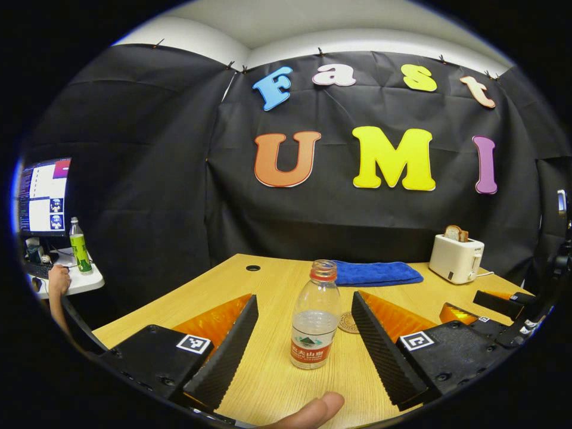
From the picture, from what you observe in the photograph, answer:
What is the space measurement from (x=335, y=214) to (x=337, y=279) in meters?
0.277

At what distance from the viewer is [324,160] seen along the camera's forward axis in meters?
0.700

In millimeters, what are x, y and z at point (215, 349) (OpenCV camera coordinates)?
(-40, 80, 70)

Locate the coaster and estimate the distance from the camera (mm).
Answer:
(347, 323), 318 mm

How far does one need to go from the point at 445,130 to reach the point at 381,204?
1.652 feet

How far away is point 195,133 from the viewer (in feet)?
2.414

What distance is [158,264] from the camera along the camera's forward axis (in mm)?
633

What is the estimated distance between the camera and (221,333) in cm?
8.8

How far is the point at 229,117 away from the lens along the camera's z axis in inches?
31.88

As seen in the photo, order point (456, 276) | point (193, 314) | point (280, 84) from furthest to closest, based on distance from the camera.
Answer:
point (280, 84) > point (456, 276) > point (193, 314)

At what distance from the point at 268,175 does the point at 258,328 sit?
63.3cm

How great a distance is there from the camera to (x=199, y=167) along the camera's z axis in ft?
2.559

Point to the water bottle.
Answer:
(316, 319)

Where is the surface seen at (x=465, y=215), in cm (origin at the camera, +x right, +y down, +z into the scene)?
(73.3, 0.1, 51.4)

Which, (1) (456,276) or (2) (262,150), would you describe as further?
(2) (262,150)

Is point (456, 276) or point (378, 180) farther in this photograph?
point (378, 180)

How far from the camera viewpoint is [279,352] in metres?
0.240

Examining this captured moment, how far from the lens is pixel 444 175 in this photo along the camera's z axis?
534 millimetres

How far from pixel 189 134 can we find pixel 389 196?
2.958ft
